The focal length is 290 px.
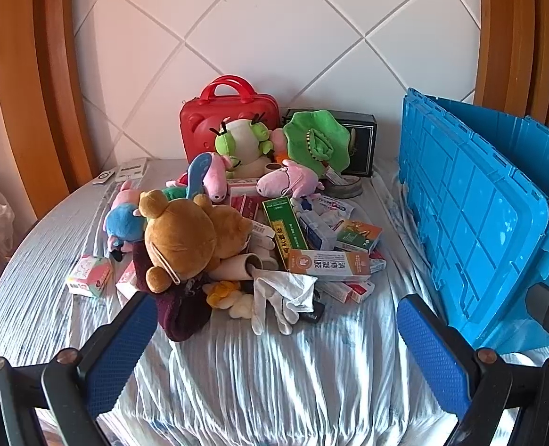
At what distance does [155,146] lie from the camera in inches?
40.09

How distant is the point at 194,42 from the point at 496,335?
105.0 centimetres

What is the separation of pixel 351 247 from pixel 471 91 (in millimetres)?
798

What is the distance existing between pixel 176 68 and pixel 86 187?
523mm

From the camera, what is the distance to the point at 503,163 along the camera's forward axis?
0.215 metres

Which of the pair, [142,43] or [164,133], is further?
[164,133]

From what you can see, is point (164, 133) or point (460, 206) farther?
point (164, 133)

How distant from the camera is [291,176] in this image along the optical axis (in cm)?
57.1

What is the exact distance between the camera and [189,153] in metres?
0.861

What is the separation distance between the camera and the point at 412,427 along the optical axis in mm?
279

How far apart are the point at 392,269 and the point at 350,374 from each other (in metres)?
0.235

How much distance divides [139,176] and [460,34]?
121.5 cm

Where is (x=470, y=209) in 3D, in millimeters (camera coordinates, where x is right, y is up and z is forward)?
(238, 14, 293)

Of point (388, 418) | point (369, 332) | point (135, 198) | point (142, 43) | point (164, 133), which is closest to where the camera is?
point (388, 418)

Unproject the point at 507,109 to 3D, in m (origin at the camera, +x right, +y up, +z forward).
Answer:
(0.808, 0.380, 0.700)

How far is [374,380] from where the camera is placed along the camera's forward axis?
0.345 meters

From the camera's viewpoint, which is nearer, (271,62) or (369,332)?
(369,332)

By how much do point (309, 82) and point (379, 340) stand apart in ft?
2.555

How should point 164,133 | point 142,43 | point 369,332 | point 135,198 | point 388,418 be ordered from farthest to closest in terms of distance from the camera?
1. point 164,133
2. point 142,43
3. point 135,198
4. point 369,332
5. point 388,418

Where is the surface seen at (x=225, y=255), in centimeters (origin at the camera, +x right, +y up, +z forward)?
(-7.1, -4.8, 42.2)

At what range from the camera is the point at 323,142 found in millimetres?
759

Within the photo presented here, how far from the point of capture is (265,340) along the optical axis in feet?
1.366

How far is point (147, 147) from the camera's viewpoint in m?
1.021
